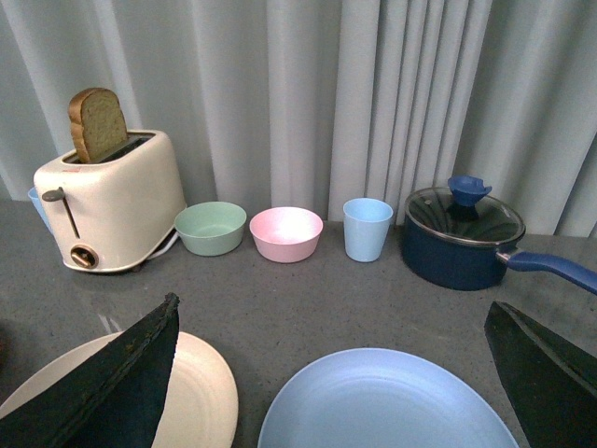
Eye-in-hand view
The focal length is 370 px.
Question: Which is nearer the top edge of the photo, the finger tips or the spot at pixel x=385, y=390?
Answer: The finger tips are closer to the top edge than the spot at pixel x=385, y=390.

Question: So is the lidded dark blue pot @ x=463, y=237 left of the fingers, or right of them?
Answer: The answer is right.

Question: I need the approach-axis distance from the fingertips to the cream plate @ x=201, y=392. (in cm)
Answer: About 16.0 cm, forward only.

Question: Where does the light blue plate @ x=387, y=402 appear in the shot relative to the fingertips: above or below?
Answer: The light blue plate @ x=387, y=402 appears below the fingertips in the shot.

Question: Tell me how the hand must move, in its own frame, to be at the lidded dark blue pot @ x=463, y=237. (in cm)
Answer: Move 20.6 cm to the right, 18.4 cm down and 33.9 cm forward.

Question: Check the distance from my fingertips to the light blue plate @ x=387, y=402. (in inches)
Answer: The light blue plate @ x=387, y=402 is 12.6 in away.

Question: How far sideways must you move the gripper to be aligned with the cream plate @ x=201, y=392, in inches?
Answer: Just about 4.1 in to the left.

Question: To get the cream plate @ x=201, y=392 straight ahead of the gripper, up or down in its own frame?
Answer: For pointing at the cream plate @ x=201, y=392, the required vertical shift in the gripper frame is down.

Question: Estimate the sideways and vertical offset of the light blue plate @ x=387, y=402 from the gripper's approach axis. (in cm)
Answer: The alignment correction needed for the light blue plate @ x=387, y=402 in the gripper's frame is 8.1 cm to the right and 26.7 cm down.

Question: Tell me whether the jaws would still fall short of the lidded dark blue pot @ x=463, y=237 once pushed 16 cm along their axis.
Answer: Yes.

